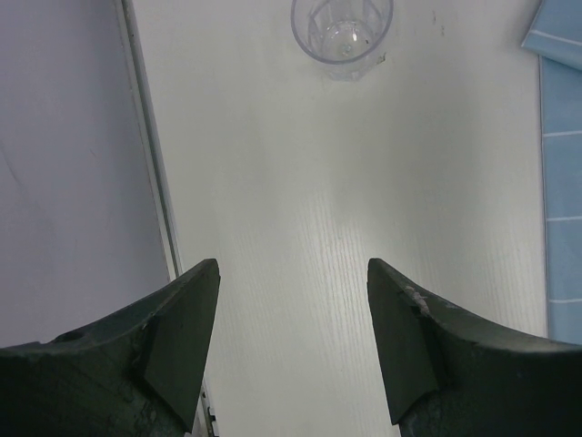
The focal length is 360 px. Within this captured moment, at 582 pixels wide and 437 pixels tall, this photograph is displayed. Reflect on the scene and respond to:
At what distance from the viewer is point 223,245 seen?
42.3cm

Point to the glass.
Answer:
(343,27)

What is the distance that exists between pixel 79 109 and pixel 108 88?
5.9 centimetres

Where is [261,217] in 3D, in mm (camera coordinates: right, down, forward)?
(-40, -1, 409)

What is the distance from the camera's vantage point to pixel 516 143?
1.139 feet

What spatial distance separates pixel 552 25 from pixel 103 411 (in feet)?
1.437

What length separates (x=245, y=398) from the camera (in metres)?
0.436

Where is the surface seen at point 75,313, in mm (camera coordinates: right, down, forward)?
(-216, 94, 343)

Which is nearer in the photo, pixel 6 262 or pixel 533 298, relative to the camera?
pixel 6 262

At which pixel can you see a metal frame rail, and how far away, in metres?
(157, 187), 0.462 metres

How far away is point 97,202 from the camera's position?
39.1cm

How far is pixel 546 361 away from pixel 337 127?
0.358 m

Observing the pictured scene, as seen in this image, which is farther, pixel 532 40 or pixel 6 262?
pixel 532 40

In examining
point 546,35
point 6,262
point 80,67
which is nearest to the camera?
point 6,262

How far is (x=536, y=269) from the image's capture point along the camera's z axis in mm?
355

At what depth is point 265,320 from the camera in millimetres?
421

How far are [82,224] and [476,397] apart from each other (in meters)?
0.399

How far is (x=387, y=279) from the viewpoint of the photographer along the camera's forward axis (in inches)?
4.52

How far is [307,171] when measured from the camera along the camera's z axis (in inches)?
15.48
